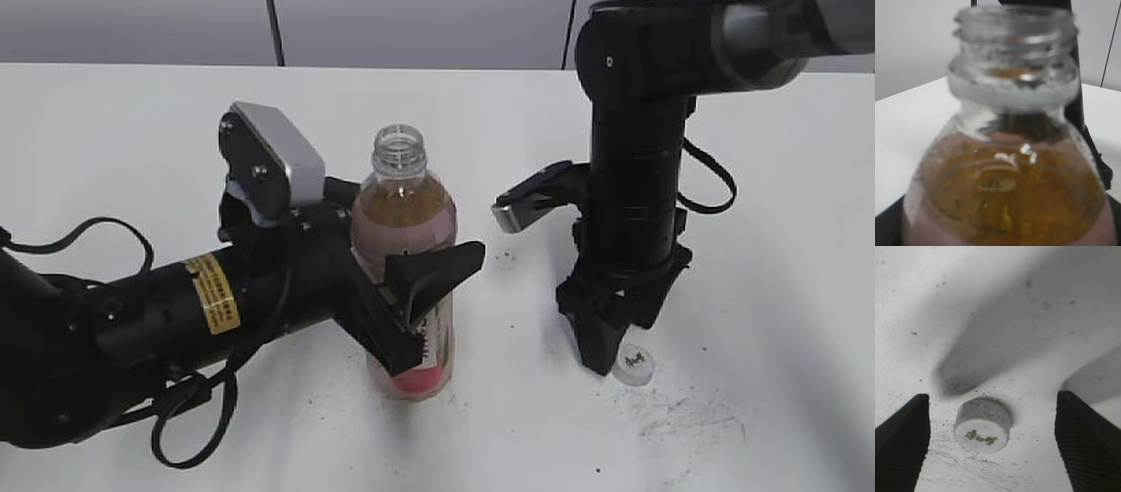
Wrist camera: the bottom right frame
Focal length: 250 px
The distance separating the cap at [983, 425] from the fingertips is 0.01 meters.
